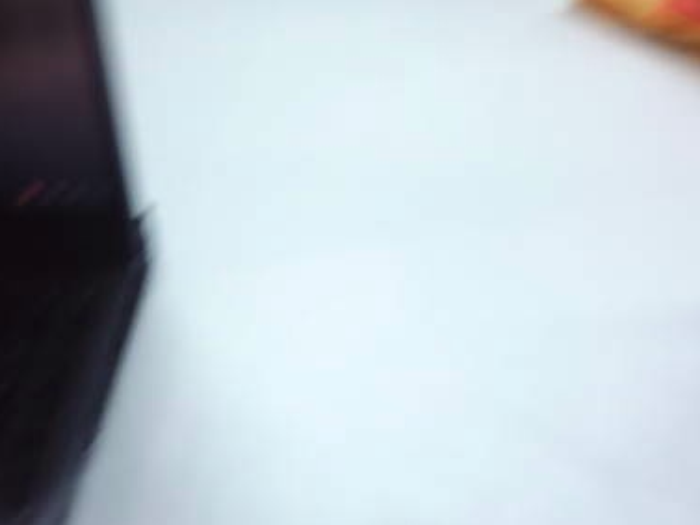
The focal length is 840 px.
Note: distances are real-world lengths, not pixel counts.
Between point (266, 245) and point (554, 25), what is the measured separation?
297mm

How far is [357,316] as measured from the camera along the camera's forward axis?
0.381 meters

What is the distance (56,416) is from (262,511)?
84mm

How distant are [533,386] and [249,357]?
12.0 cm

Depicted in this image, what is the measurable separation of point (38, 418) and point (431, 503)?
5.86 inches

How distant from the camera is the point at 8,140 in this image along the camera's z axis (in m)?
0.340

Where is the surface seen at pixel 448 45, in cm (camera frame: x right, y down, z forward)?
(6.6, -14.6, 56.9)

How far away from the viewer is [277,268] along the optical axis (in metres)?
0.403

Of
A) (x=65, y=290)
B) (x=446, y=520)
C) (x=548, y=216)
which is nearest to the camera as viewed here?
(x=446, y=520)

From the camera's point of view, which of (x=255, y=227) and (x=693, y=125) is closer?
(x=255, y=227)

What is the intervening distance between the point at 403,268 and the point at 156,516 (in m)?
0.165

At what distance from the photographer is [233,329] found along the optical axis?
0.373 metres

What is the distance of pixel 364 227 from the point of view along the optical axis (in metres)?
0.427

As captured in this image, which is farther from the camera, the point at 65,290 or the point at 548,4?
the point at 548,4

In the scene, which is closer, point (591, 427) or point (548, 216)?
point (591, 427)

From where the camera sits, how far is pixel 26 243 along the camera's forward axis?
0.375 meters

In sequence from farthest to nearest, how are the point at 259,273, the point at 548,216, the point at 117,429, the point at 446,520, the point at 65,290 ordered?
the point at 548,216
the point at 259,273
the point at 65,290
the point at 117,429
the point at 446,520

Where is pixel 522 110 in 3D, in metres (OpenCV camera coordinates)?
(0.103, -0.091, 0.508)

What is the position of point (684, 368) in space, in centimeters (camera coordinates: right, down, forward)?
(14.0, 4.5, 36.1)

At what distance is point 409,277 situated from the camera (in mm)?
400

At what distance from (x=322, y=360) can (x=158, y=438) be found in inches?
2.97

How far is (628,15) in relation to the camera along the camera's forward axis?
0.578 metres

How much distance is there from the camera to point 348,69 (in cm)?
54.3
